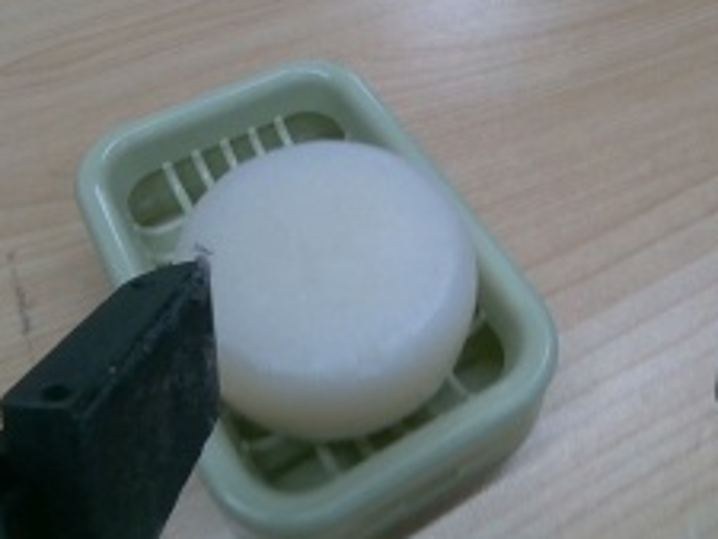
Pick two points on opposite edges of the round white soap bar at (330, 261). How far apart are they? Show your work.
True size ≈ 6.7 cm
Opposite edges: (295, 146), (382, 426)
Size in pixels = √((382 − 295)² + (426 − 146)²) = 293 px
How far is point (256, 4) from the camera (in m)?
0.266
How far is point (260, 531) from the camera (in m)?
0.137
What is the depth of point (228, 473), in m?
0.140
